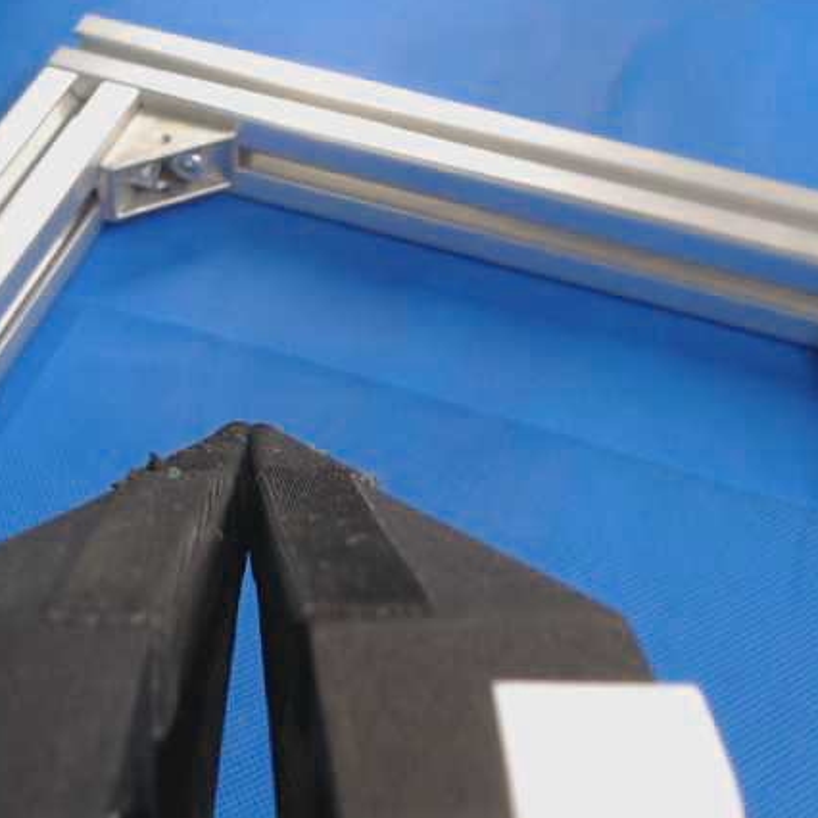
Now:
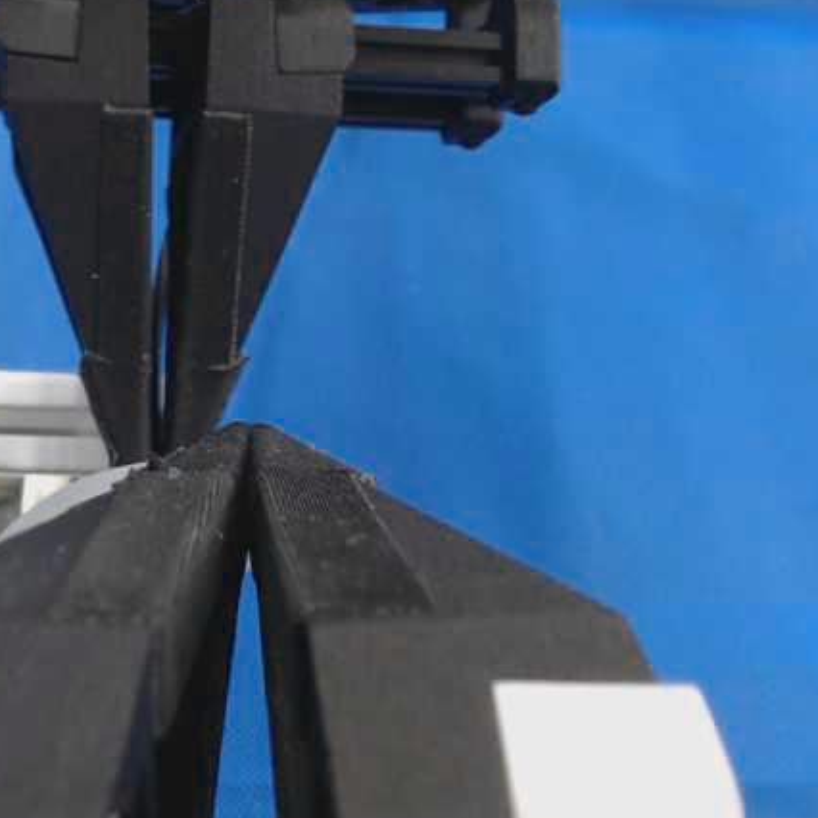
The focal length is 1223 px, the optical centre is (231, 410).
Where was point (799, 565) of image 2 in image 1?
out of view
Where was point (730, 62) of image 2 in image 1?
out of view
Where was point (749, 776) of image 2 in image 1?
out of view
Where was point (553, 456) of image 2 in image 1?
out of view
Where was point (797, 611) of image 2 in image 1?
out of view
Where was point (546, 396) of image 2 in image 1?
out of view
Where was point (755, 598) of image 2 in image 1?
out of view
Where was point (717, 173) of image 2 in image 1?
out of view
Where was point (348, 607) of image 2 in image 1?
on the gripper
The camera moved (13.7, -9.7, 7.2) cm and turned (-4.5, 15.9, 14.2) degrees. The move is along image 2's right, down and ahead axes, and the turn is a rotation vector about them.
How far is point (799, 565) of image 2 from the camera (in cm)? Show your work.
In image 1: out of view, so can't triangulate
Depth by eye ≈ 29.7 cm
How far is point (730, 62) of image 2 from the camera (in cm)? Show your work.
In image 1: out of view, so can't triangulate
Depth by eye ≈ 42.6 cm
